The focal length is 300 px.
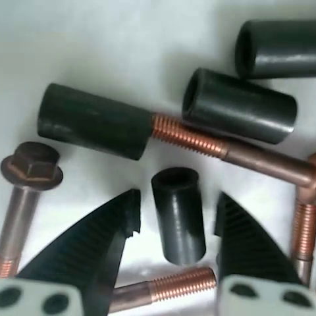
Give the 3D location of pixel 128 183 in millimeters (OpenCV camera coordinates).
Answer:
(-12, 10, 117)

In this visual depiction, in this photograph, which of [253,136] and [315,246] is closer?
[253,136]

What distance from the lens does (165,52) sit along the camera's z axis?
0.101m

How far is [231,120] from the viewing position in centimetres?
9.5

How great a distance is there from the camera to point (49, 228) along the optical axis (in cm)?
12.1

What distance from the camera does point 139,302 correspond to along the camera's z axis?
0.416 feet

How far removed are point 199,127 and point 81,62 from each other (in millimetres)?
45

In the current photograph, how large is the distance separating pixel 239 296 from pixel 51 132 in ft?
0.231

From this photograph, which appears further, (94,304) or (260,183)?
(260,183)

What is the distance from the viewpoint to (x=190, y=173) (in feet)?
0.364

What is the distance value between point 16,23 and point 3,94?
2.3 cm

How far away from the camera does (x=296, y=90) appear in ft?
0.358

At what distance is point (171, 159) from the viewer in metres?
0.115

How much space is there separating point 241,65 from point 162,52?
26mm

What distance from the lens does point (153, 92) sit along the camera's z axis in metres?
0.105

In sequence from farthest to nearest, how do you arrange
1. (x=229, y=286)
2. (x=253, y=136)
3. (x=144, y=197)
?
(x=144, y=197) → (x=253, y=136) → (x=229, y=286)

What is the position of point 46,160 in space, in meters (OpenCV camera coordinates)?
(-0.036, 0.001, 0.097)
